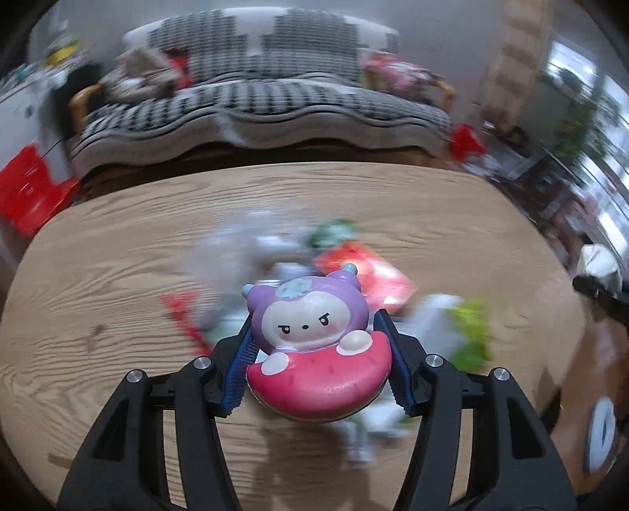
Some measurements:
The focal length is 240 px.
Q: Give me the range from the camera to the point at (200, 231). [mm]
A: 288 mm.
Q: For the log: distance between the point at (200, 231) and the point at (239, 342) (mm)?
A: 242 mm.
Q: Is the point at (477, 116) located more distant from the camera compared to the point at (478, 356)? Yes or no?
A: Yes.
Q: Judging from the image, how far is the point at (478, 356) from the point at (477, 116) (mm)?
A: 2585 mm.
